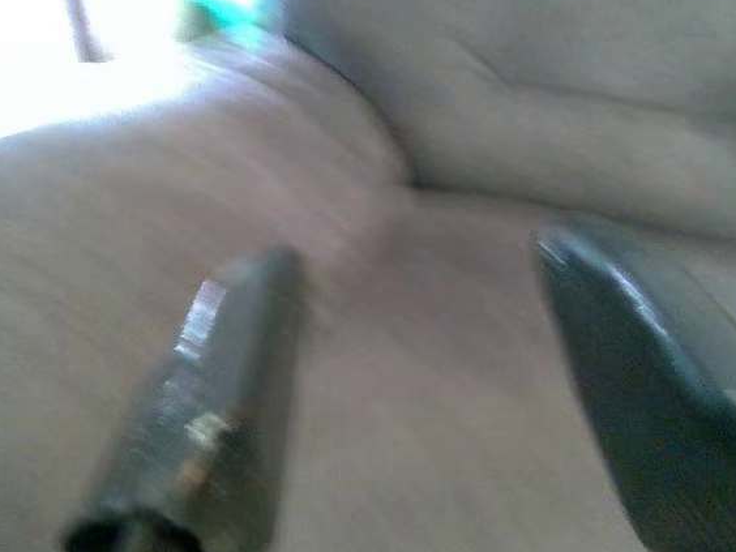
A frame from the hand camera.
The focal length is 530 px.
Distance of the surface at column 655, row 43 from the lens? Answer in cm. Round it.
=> 48 cm from the camera.
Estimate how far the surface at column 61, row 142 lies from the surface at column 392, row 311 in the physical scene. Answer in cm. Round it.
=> Just about 22 cm.
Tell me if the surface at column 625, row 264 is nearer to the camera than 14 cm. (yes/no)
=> Yes
